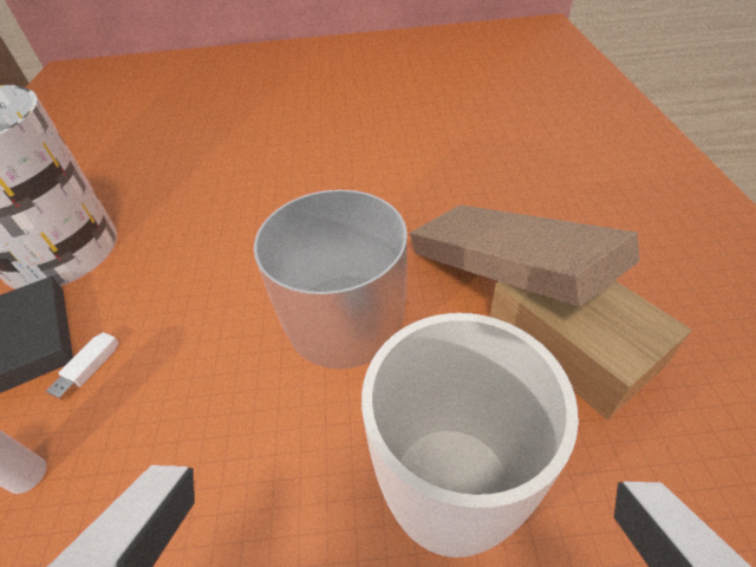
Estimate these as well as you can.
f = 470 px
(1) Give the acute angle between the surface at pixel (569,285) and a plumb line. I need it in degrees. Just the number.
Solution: 1
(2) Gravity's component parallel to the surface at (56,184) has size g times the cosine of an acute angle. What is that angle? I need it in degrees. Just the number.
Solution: 0
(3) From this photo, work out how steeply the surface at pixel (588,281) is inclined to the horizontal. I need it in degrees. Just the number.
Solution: 65
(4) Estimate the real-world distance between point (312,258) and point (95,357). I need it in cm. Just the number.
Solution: 16
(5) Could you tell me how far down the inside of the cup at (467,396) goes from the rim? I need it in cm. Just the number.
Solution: 9
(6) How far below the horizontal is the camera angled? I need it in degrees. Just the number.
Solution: 48
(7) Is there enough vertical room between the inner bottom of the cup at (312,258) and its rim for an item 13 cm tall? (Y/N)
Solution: N
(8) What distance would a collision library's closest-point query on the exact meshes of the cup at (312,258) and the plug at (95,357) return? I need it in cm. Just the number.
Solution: 11
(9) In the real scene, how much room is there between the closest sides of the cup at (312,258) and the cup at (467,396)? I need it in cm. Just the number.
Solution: 5
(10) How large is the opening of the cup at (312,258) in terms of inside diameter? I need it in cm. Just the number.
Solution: 8
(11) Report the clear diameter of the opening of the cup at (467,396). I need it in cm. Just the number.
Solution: 7
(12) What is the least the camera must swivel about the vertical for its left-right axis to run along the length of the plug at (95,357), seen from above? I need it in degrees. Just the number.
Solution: 66
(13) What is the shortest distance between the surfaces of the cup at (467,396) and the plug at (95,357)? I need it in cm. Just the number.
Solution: 20
